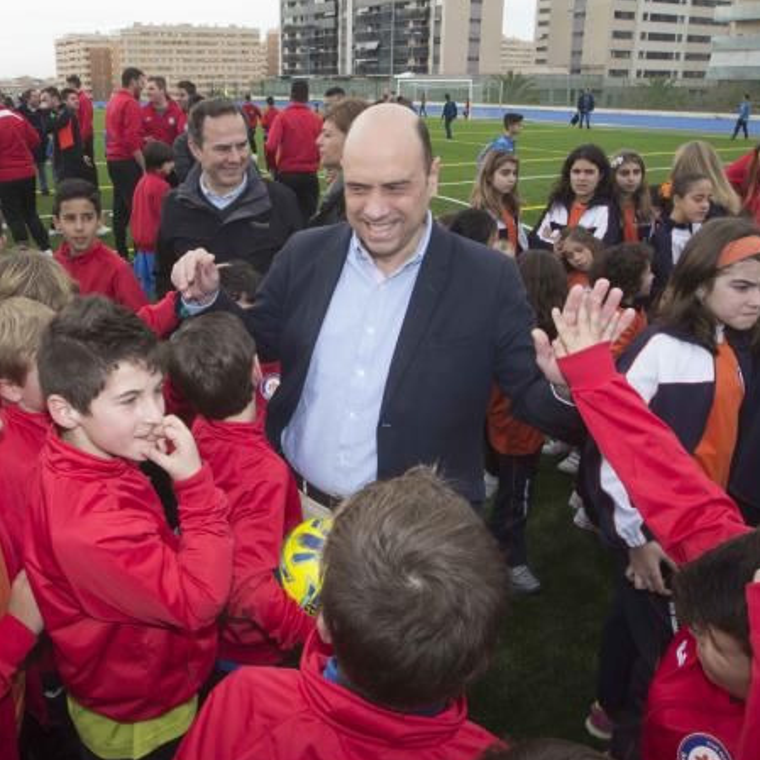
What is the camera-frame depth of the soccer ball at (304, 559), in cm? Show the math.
Opposite edges: (322, 515), (306, 614)
Actual size across the view ≈ 30.5 cm
Size in pixels = sqrt((322 - 306)^2 + (614 - 515)^2) = 100 px
Focal length ≈ 740 px
Distance = focal length * actual size / size in pixels = 740 * 30.5 / 100 = 225.7 cm
